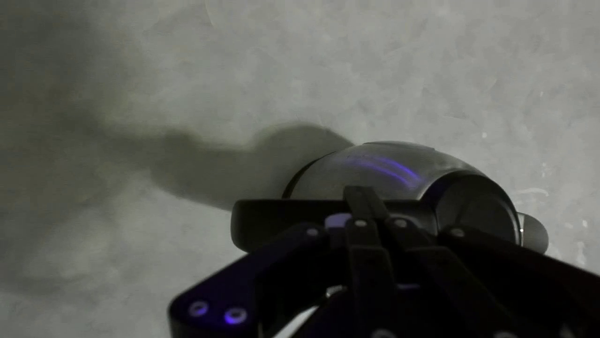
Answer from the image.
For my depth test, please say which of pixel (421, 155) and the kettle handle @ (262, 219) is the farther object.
pixel (421, 155)
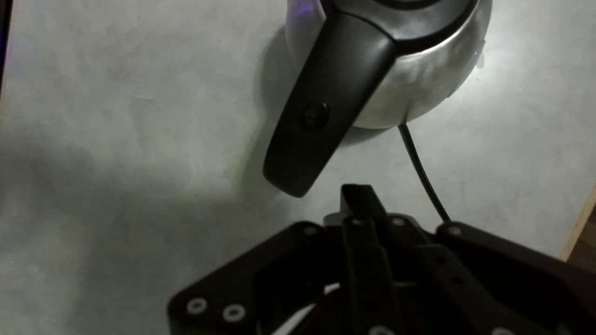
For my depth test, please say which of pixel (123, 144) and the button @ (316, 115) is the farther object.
pixel (123, 144)
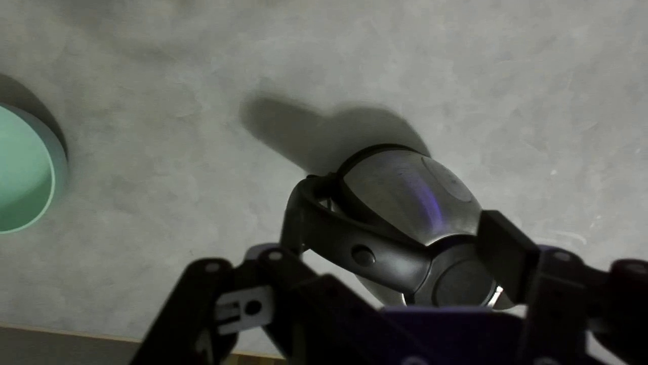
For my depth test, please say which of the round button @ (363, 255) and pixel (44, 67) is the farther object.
pixel (44, 67)
